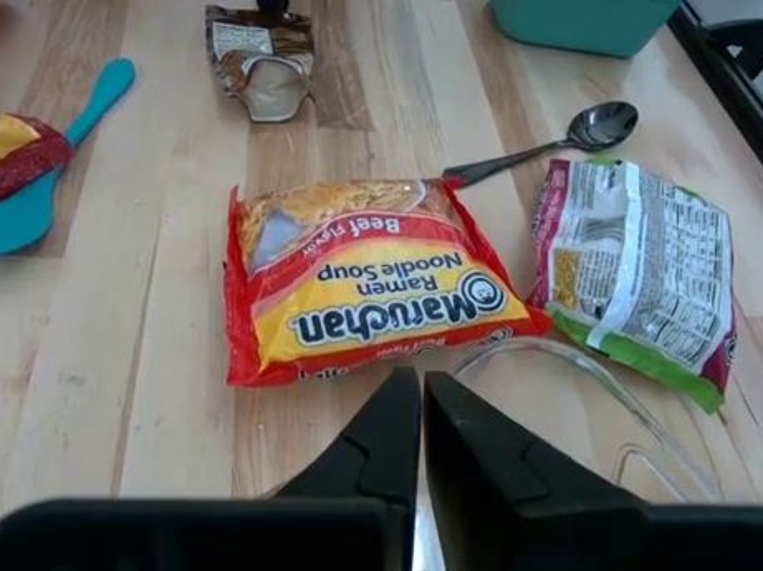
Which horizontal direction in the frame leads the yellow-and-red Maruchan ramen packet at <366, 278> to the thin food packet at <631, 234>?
Right.
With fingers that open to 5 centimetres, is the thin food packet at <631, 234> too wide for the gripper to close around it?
Yep.
